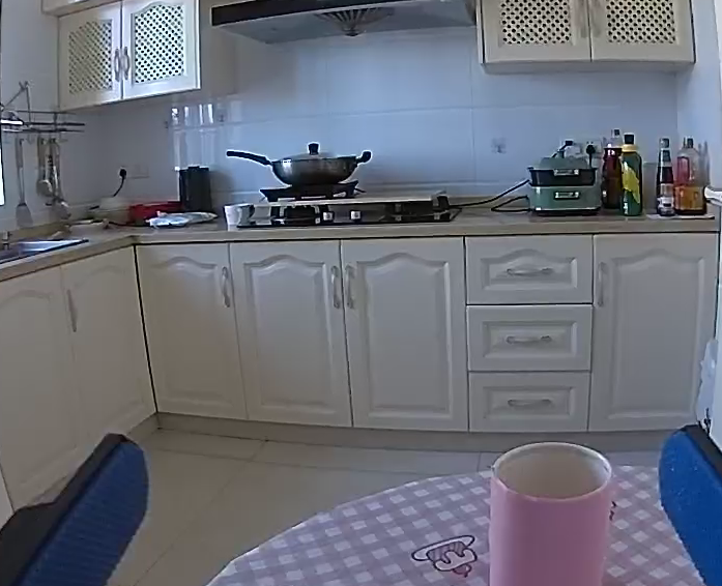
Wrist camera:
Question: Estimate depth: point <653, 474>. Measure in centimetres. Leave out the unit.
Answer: 55.5

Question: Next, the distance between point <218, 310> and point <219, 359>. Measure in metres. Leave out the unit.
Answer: 0.187

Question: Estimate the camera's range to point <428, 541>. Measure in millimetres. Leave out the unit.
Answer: 499

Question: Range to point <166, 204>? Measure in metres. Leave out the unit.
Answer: 2.646

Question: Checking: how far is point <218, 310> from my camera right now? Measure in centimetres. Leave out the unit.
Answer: 222.5

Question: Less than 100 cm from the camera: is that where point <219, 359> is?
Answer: no

